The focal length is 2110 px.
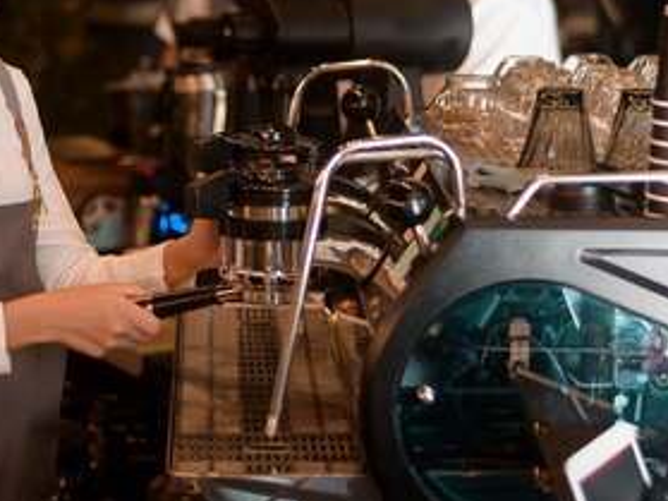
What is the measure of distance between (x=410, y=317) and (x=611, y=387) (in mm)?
257

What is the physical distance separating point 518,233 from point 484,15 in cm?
260

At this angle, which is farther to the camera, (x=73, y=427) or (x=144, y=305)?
(x=73, y=427)

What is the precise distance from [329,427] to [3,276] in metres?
0.60

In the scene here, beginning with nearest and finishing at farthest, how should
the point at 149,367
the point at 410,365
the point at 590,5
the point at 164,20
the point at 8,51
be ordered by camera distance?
1. the point at 410,365
2. the point at 149,367
3. the point at 164,20
4. the point at 8,51
5. the point at 590,5

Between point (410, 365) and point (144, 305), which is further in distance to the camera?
point (144, 305)

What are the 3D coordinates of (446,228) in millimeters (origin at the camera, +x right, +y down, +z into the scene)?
(113, -22, 2141)

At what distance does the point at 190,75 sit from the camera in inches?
163

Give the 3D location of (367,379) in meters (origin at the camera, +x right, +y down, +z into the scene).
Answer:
(0.03, 0.13, 2.11)

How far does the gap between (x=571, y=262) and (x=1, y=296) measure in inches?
38.5

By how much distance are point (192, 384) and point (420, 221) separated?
48 cm

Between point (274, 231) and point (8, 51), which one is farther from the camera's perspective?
point (8, 51)

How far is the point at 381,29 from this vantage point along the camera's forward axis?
3202mm

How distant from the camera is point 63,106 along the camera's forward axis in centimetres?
696

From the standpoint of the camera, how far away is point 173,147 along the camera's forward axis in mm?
4165

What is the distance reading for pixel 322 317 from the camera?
2981 mm

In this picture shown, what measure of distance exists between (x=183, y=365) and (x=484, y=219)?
0.75m

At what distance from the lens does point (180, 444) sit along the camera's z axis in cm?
236

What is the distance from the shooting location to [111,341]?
8.63ft

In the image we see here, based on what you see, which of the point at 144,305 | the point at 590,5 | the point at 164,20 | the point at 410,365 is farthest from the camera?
the point at 590,5

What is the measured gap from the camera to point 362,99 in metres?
2.99

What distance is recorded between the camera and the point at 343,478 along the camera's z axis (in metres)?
2.24

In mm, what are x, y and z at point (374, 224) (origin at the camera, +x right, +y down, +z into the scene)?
(47, -30, 2441)
